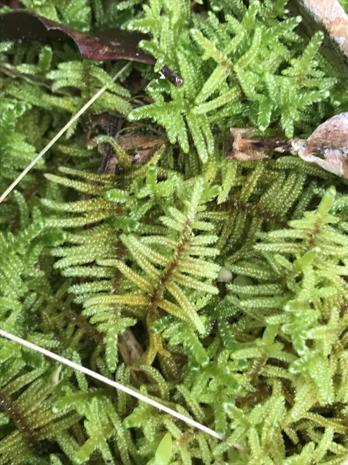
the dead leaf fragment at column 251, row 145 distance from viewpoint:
11 centimeters.
